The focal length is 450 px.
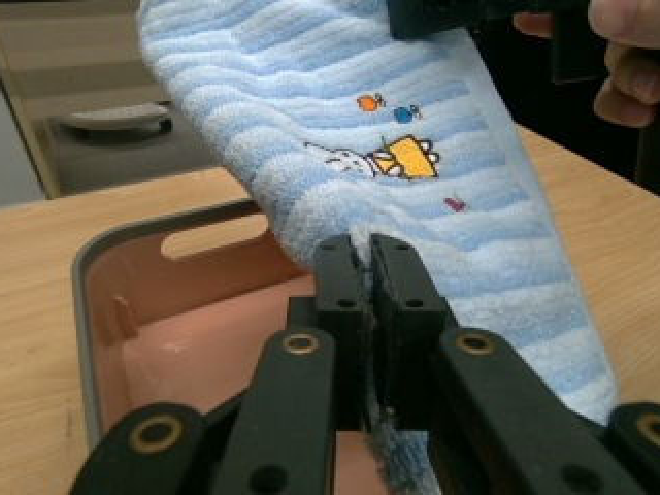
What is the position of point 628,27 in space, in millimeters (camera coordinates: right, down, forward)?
(100, -74, 152)

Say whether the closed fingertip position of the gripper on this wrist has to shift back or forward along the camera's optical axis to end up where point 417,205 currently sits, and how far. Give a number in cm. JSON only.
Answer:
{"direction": "forward", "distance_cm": 5.5}

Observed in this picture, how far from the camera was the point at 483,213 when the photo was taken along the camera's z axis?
170mm

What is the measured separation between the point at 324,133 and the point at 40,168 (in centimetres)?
138.2

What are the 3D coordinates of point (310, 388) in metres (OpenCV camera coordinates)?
(-0.003, 0.019, 0.060)

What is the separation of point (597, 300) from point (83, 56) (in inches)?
52.07

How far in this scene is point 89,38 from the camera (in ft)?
3.826

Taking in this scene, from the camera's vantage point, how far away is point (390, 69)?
0.632 feet

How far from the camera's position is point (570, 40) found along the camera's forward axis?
18.2 cm

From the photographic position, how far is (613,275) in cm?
42.8

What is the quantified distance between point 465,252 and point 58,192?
1.577 metres

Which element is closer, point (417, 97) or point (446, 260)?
point (446, 260)

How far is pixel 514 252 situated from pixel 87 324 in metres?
0.210

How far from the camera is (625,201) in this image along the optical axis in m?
0.537

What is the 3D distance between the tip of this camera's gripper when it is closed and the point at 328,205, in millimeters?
20

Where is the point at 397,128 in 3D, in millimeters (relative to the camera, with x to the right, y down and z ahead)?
(27, -48, 183)

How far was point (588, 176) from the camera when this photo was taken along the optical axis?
57.7 cm

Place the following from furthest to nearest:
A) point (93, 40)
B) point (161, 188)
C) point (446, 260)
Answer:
point (93, 40) → point (161, 188) → point (446, 260)

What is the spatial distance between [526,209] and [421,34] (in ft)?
0.289

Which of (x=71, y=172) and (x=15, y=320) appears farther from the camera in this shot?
(x=71, y=172)

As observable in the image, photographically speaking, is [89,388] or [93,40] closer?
[89,388]

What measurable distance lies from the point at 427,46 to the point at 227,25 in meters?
0.089

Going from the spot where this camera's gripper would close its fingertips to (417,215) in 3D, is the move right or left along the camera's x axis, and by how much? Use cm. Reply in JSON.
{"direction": "right", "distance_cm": 2.5}

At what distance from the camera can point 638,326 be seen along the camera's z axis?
37.8cm

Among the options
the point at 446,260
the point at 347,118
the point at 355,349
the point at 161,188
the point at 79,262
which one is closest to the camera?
the point at 355,349

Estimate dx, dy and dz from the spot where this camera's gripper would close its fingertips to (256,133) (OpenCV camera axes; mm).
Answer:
(-30, -40, 35)

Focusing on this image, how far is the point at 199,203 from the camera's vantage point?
18.80 inches
